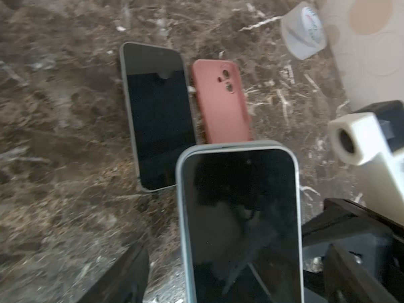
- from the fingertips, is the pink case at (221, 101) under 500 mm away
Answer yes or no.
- yes
